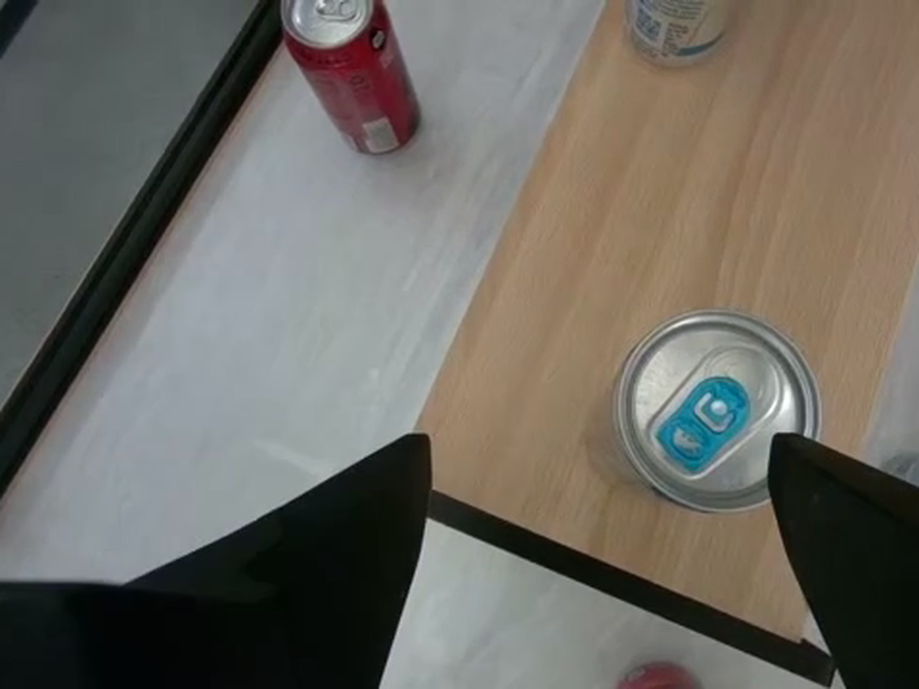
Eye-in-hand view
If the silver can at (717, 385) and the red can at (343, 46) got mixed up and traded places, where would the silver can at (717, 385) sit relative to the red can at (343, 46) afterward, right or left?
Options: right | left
left
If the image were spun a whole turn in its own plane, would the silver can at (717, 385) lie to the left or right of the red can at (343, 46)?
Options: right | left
right
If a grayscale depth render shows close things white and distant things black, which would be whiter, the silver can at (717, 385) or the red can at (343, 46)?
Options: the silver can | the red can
the silver can
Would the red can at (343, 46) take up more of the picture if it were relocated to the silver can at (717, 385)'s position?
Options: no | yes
yes
